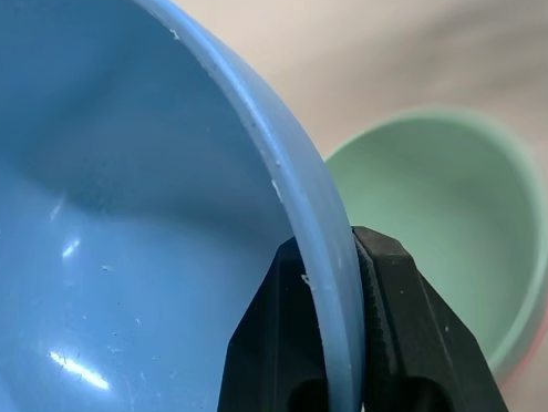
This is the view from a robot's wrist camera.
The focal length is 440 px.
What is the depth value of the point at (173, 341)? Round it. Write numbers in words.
Fourteen centimetres

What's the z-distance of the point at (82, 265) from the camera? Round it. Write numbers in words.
Sixteen centimetres

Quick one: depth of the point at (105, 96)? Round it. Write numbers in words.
Twelve centimetres

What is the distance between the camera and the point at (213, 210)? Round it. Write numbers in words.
Thirteen centimetres

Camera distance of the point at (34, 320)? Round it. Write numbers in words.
Sixteen centimetres

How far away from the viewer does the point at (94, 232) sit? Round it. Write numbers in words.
Fifteen centimetres

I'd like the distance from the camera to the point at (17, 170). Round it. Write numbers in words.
Fifteen centimetres

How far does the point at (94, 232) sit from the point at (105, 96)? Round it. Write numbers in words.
Five centimetres

